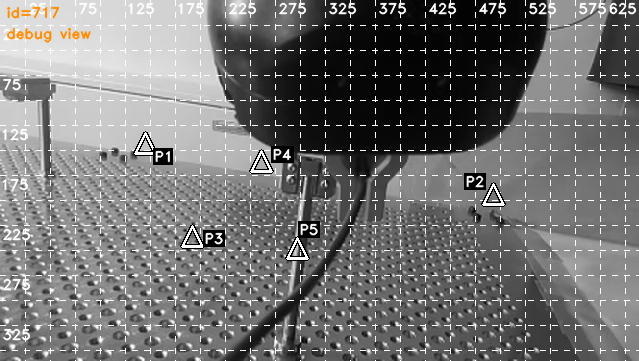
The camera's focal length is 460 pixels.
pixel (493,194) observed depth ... 32 in
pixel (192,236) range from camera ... 17 in
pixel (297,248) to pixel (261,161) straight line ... 36 in
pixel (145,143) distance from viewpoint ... 46 in
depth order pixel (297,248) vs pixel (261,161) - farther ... pixel (261,161)
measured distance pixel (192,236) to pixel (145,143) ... 33 in
